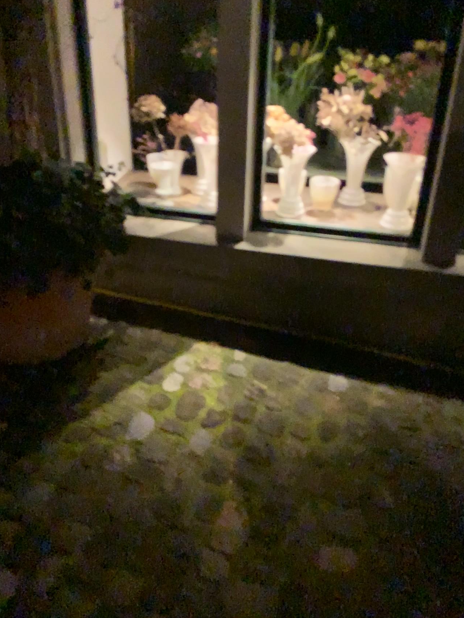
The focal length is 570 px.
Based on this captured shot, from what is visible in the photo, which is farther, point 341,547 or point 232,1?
point 232,1

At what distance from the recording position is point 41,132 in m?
2.30

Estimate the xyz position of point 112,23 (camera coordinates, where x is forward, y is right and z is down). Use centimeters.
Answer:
(217, -46, -111)

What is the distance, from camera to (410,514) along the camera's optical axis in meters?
1.67

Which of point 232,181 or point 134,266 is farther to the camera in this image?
point 134,266

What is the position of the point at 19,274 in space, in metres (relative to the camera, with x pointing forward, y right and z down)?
(1.83, -0.68, -0.11)

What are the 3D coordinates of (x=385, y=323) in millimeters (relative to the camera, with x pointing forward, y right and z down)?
(2304, 622, 59)

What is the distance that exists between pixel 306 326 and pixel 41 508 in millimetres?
1256

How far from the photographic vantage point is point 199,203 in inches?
114

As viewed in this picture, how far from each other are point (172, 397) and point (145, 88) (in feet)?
5.54

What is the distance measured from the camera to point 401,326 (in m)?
2.29

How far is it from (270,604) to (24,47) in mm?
2070

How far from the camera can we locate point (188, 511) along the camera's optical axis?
5.29 ft

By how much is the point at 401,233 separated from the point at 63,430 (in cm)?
152

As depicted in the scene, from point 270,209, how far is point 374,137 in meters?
0.66

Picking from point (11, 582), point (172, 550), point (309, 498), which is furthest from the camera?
point (309, 498)

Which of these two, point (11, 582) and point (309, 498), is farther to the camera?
point (309, 498)

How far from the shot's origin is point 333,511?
65.1 inches

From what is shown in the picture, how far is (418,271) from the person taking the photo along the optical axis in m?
2.15

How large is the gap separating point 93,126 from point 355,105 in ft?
3.91

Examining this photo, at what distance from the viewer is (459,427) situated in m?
2.01

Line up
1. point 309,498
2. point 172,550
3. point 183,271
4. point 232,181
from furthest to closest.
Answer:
point 183,271 → point 232,181 → point 309,498 → point 172,550

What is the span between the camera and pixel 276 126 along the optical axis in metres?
2.28
